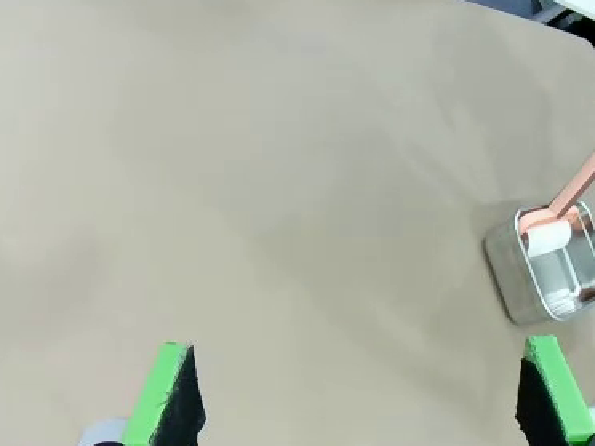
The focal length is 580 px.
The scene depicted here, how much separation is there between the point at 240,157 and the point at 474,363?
0.972 feet

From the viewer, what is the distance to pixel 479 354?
54.5cm

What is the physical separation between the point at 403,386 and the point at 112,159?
0.302 m

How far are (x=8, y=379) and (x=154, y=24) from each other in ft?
1.031

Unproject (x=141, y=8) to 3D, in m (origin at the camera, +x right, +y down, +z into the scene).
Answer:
(-0.140, -0.186, 0.476)

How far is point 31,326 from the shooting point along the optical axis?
1.119ft

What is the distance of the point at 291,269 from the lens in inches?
18.29

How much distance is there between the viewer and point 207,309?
1.354 ft

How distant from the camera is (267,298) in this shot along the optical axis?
17.45 inches

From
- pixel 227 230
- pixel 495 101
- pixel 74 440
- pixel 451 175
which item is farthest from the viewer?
pixel 495 101

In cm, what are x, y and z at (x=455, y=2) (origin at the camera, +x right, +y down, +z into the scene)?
(22.8, -32.4, 78.9)

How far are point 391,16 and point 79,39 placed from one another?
39.4 cm

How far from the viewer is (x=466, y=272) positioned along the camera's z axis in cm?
57.7

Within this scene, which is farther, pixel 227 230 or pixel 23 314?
pixel 227 230

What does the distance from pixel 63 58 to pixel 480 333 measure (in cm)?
45.9

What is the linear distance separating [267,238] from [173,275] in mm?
89

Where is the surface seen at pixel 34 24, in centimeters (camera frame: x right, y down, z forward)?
(-21.3, -15.4, 41.3)

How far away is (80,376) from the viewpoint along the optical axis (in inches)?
13.64

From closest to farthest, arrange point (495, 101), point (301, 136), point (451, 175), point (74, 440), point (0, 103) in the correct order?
point (74, 440), point (0, 103), point (301, 136), point (451, 175), point (495, 101)

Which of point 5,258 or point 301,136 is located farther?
point 301,136

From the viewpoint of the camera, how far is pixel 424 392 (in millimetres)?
491

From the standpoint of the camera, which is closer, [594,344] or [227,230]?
[227,230]

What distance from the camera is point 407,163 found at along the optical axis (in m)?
0.588
